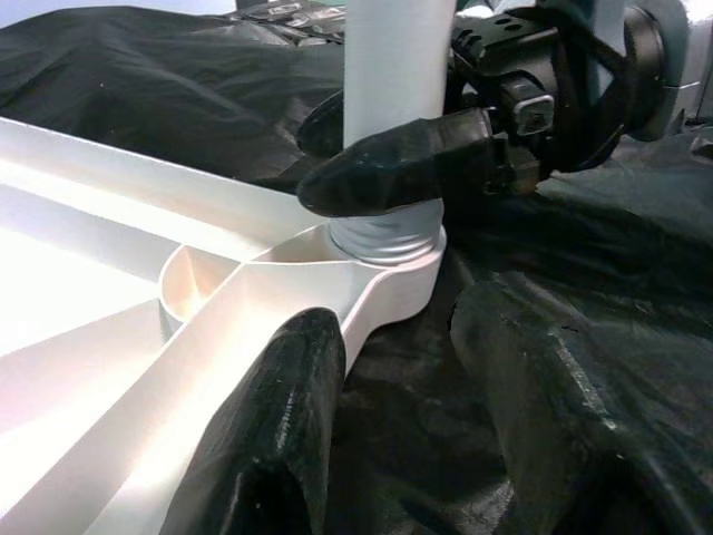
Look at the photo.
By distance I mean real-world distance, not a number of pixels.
From pixel (243, 135) to pixel (171, 319) it is 14.9 cm.
Of pixel (243, 135) and pixel (690, 297), the shallower in depth is pixel (690, 297).
The camera is separated from pixel (294, 109) by 27.4 cm.
distance from pixel (294, 109) to pixel (531, 321) is roughly 23.9 cm
Of the pair pixel (171, 319) and pixel (432, 315), the one farther out is pixel (432, 315).
Along the camera's viewing axis, pixel (167, 311) is 14.7 cm out.
From the viewpoint of this photo, pixel (531, 321) is 7.4 cm away.
